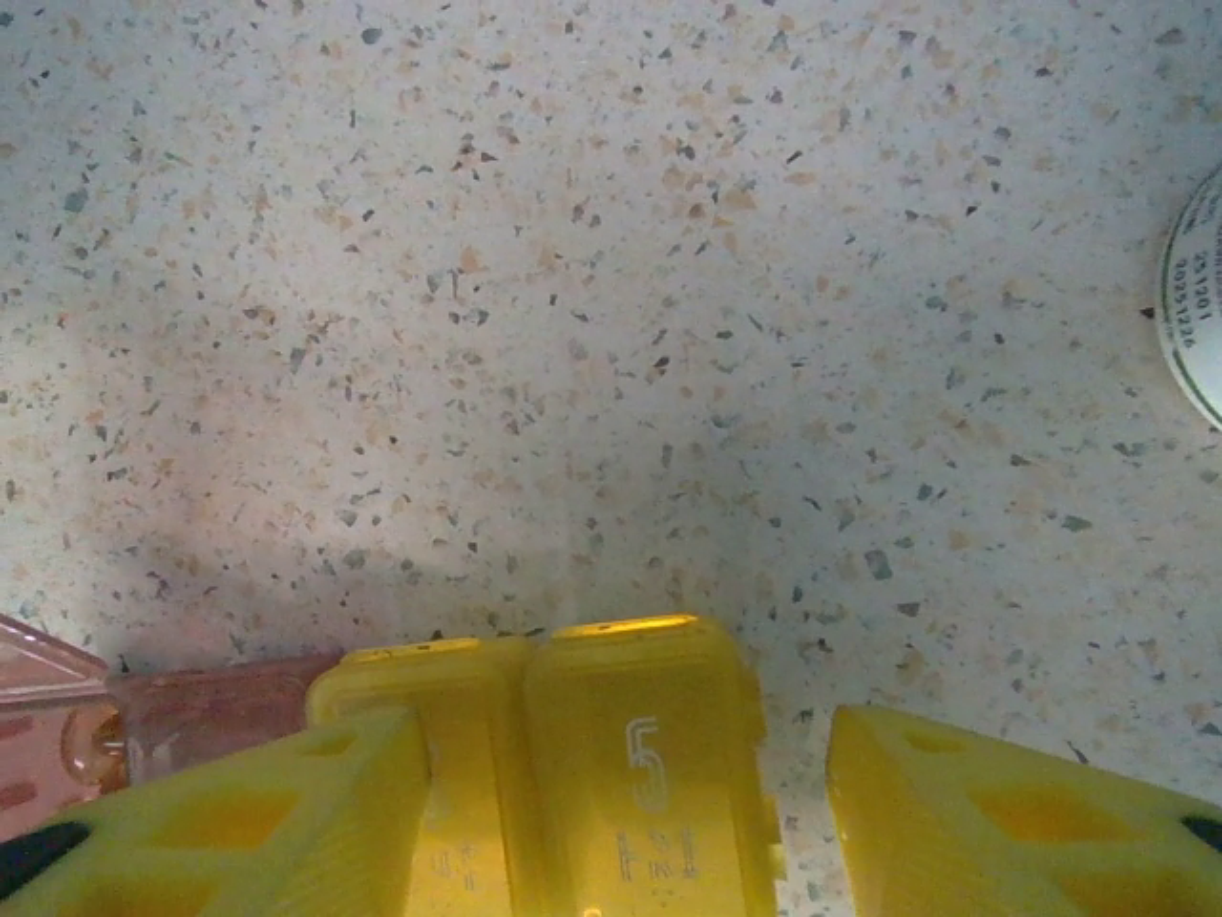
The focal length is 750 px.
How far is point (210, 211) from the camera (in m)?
0.132
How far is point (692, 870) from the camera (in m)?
0.090
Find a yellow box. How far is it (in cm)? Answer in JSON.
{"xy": [642, 707], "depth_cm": 9.0}
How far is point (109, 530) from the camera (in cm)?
13.2
